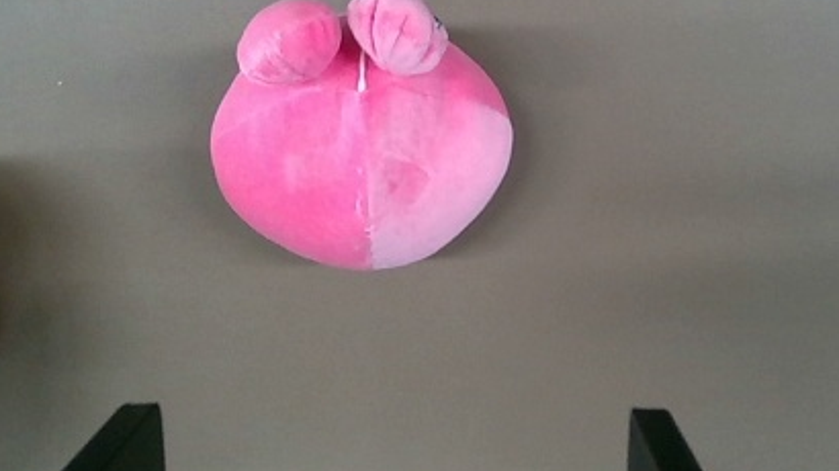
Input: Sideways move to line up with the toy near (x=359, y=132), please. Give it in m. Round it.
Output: 0.04 to the left
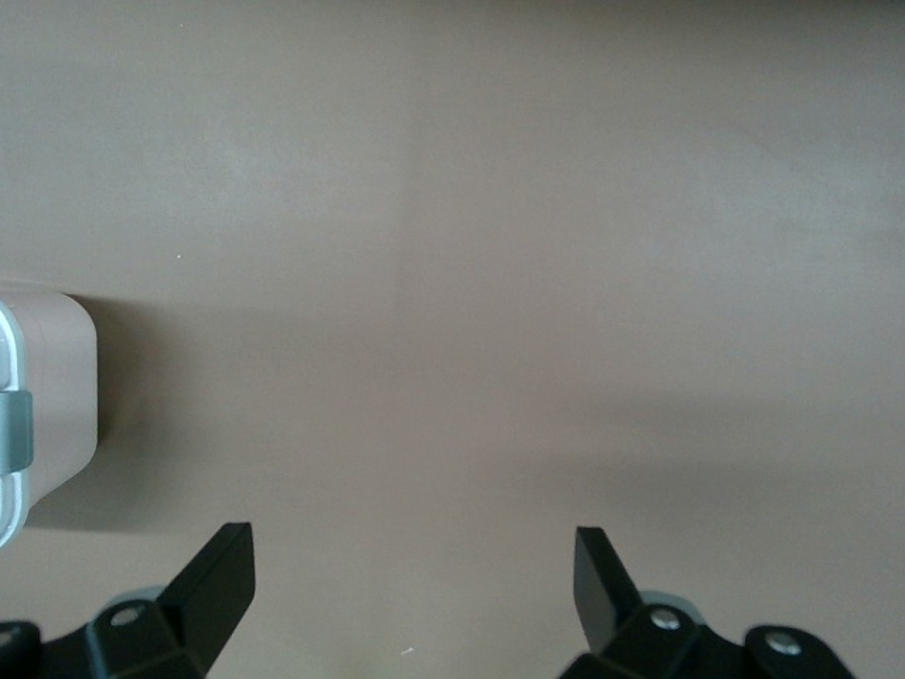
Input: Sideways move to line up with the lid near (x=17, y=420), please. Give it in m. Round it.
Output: 0.32 to the left
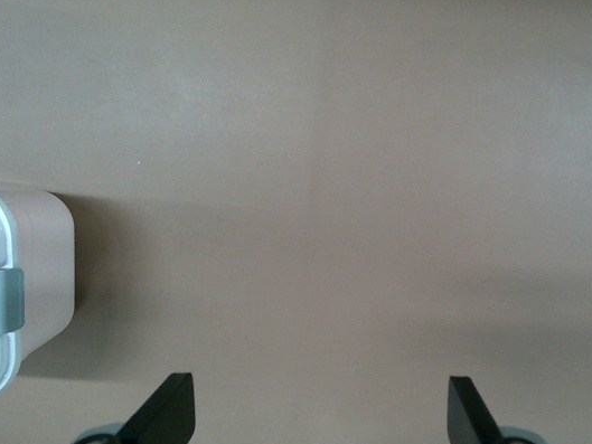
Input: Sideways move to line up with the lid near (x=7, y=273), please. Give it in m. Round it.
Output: 0.32 to the left
